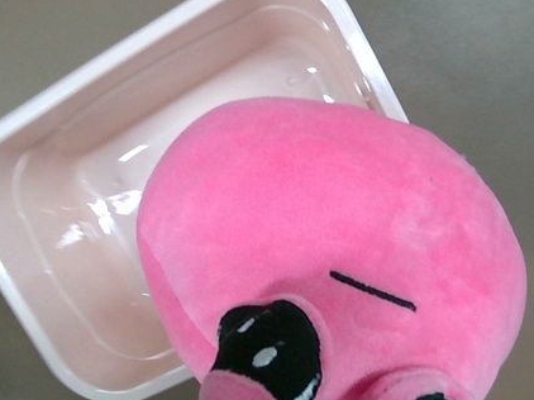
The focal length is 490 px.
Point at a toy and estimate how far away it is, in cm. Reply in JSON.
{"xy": [333, 261], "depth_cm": 16.8}
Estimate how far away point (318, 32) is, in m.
0.388
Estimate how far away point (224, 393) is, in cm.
12.0
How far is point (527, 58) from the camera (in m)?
0.447
